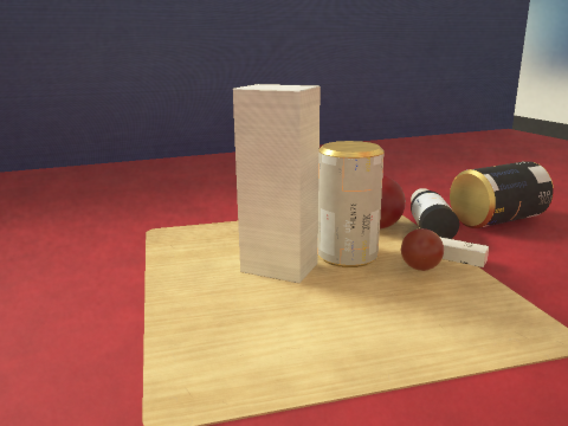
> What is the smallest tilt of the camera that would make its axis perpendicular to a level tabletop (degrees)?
71 degrees
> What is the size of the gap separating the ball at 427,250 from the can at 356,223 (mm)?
25 millimetres
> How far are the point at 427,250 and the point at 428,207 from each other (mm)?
106 millimetres
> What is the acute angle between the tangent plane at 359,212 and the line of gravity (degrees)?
0 degrees
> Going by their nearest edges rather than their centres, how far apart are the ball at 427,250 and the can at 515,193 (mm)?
119 millimetres
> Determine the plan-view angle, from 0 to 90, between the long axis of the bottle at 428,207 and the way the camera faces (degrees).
4 degrees
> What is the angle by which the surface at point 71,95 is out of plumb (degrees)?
0 degrees
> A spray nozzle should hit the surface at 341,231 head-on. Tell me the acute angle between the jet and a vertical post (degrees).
90 degrees
